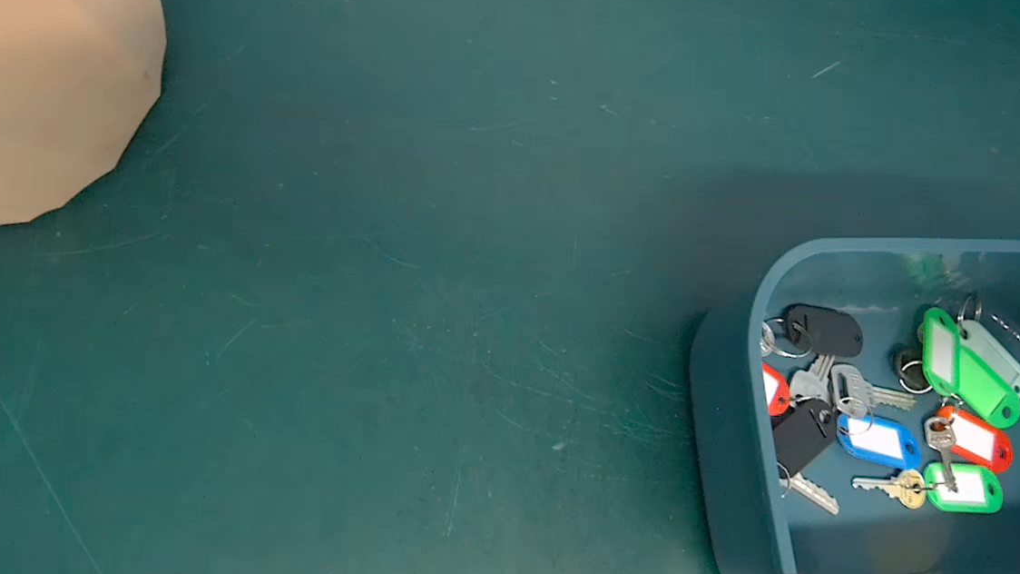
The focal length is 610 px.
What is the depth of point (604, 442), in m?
0.274
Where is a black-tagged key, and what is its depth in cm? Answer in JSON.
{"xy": [823, 331], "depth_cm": 30.9}
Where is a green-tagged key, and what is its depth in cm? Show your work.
Pixel: (956, 370)
Edges: (921, 328), (1007, 428)
Span in the image = √((1007 - 921)² + (428 - 328)²) = 132 px
Physical span ≈ 6.8 cm
Depth = focal length × physical span / span in the image = 610 × 6.8 / 132 = 31.4 cm
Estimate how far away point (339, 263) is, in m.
0.266
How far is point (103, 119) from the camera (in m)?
0.215
